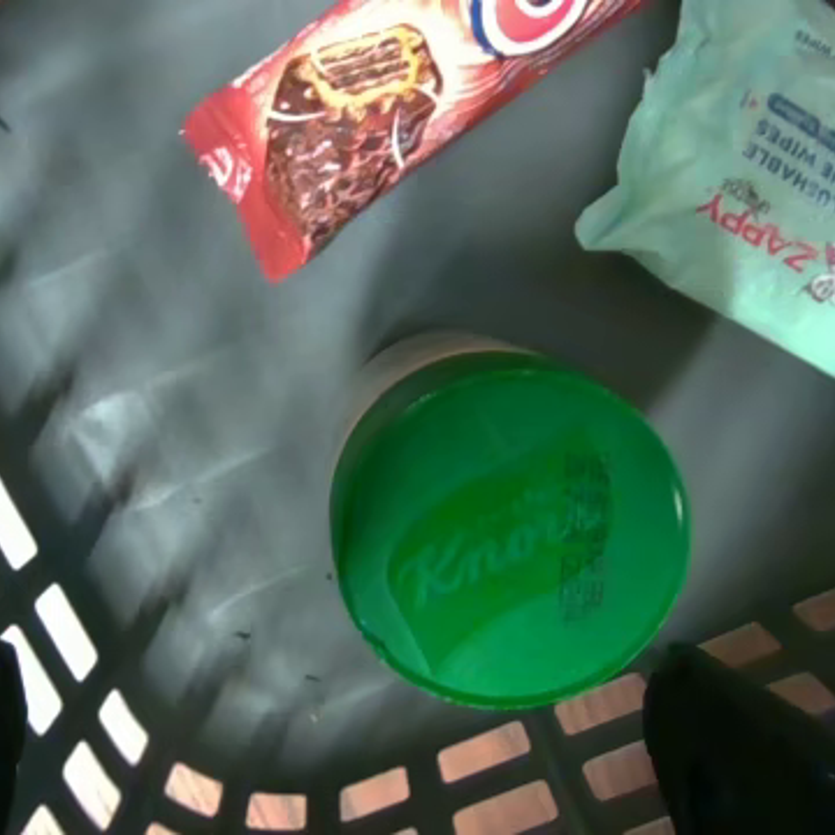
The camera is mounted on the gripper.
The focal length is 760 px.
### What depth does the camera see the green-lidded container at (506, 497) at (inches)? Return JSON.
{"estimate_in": 5.4}

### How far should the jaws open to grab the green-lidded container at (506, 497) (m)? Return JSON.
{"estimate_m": 0.067}

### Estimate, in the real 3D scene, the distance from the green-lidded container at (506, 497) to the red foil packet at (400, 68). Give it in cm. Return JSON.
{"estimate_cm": 11.1}

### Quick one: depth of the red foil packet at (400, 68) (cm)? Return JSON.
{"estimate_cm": 18.3}

